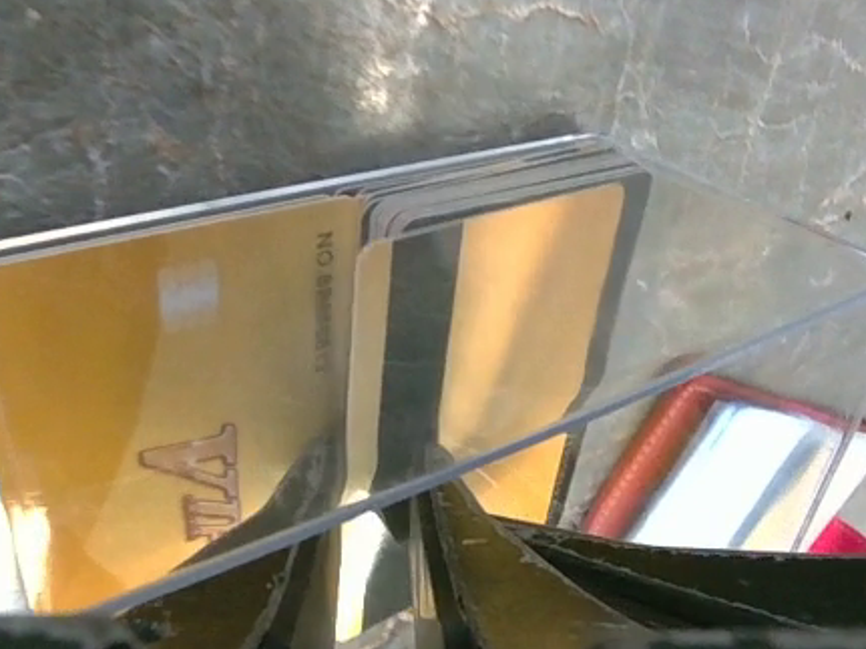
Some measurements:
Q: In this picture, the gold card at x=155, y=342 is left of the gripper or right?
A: Left
